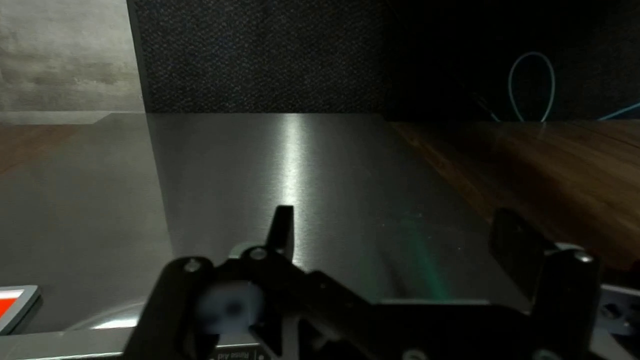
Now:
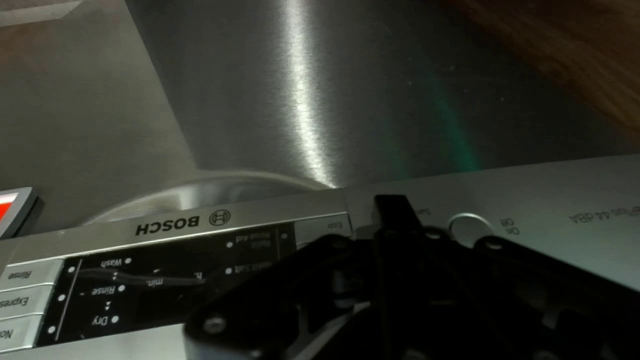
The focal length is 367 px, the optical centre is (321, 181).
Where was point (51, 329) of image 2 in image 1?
out of view
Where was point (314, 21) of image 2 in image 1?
[309, 158]
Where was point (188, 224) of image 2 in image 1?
hidden
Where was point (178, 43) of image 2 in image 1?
[189, 163]
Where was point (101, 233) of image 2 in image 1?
[97, 338]
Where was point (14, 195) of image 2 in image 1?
[20, 291]
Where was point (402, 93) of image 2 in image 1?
[377, 233]
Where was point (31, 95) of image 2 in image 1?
[49, 195]
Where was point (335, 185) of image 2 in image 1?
hidden
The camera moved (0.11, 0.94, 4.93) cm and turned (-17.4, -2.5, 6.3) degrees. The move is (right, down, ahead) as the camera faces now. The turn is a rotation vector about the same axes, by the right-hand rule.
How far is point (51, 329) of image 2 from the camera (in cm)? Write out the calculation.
Match in image 1: out of view, so can't triangulate
Depth by eye: about 16.5 cm
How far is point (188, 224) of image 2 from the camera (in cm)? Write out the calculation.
Match in image 1: hidden, so can't triangulate
Depth by eye: about 19.8 cm
